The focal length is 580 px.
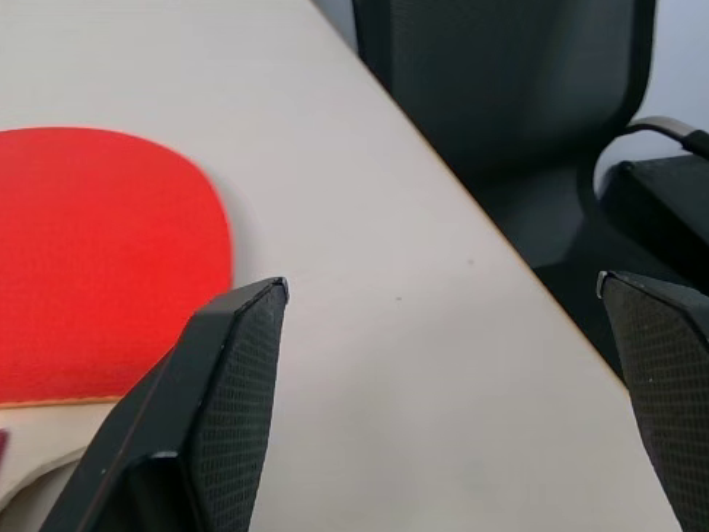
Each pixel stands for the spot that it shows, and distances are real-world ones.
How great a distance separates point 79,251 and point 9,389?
65 mm

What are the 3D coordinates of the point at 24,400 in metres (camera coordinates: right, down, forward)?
(-0.107, 0.043, 0.192)

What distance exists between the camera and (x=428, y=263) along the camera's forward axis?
0.251 m

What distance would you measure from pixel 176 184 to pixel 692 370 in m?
0.245

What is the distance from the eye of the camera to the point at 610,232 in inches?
32.23

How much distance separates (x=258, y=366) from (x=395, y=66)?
25.27 inches

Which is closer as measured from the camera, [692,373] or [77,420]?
[692,373]

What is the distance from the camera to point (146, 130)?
1.001 feet

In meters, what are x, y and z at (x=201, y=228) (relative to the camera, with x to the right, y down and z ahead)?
(-0.067, -0.017, 0.255)

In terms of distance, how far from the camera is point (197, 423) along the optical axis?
64 millimetres

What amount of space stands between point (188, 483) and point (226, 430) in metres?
0.011

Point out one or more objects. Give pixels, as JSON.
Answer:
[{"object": "black mesh office chair", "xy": [507, 26]}]

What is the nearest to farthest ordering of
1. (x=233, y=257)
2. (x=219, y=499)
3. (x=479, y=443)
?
(x=219, y=499)
(x=479, y=443)
(x=233, y=257)

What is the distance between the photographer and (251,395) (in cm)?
8.2

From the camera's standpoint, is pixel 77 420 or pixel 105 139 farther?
pixel 105 139

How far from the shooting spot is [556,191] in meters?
0.860

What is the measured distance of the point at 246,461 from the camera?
80 mm

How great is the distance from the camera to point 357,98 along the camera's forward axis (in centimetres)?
36.2
